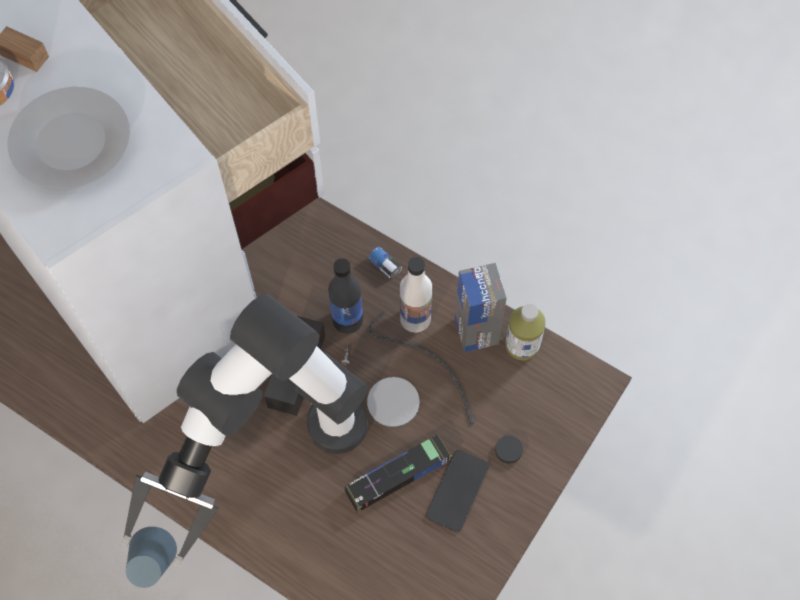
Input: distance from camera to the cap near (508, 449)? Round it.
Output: roughly 214 cm
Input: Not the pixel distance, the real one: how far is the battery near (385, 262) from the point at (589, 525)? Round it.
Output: roughly 101 cm
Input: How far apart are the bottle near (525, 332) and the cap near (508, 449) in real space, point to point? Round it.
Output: roughly 22 cm
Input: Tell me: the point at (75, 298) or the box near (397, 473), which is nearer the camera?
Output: the point at (75, 298)
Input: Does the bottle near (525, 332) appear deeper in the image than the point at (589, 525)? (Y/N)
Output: N
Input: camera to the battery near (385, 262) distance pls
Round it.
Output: roughly 229 cm
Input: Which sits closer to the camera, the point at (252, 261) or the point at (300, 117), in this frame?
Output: the point at (300, 117)
